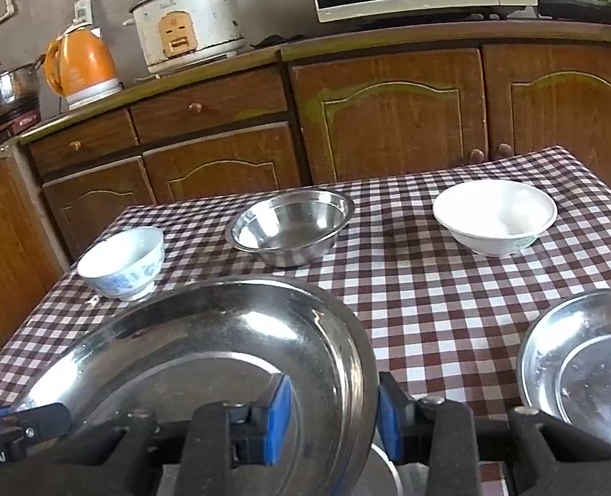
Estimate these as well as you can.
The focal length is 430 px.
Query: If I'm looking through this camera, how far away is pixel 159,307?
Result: About 8.5 in
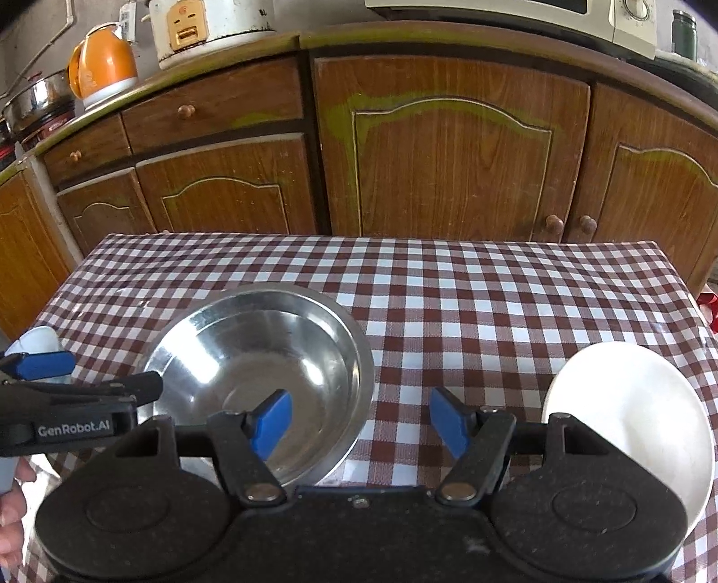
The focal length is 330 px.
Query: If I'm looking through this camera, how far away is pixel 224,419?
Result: About 3.4 in
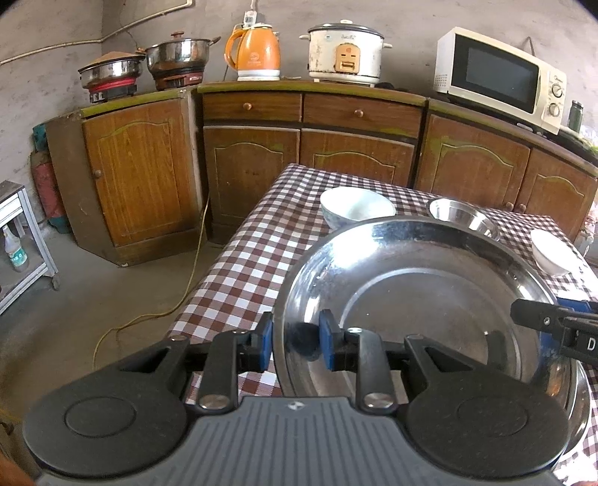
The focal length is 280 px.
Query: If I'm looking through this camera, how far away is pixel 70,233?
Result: About 48.5 in
